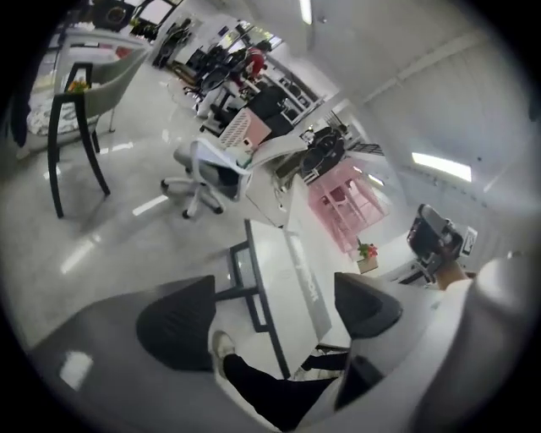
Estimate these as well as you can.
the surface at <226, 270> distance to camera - 874 mm
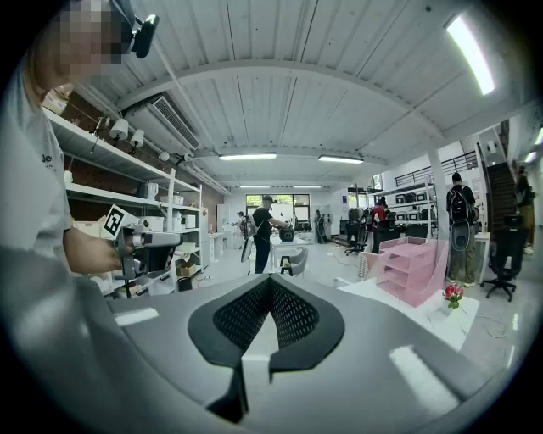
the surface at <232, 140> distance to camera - 2523 mm
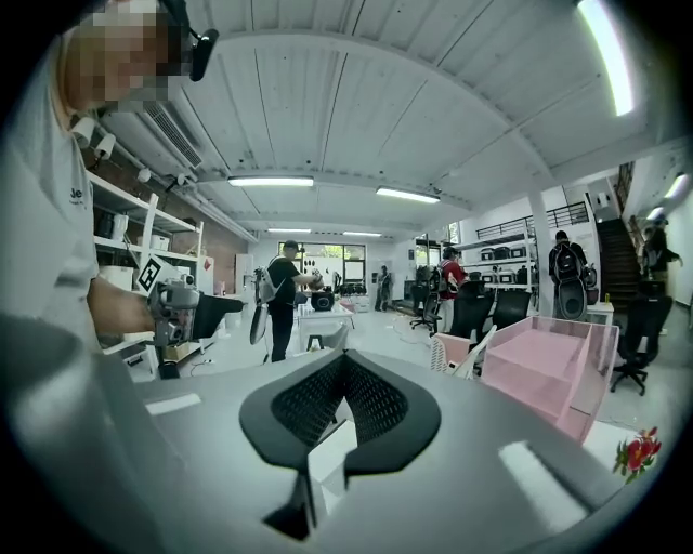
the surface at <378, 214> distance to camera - 4311 mm
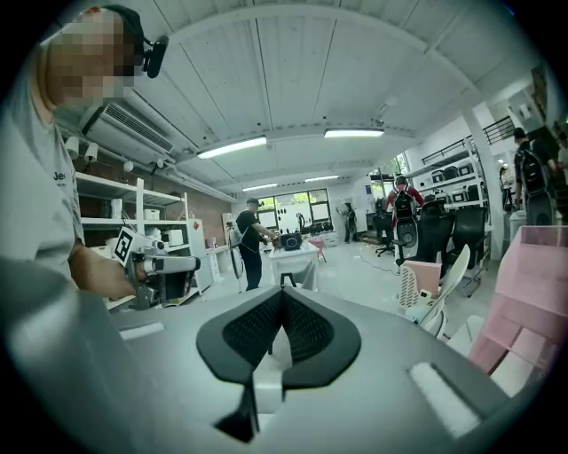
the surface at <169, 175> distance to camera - 2180 mm
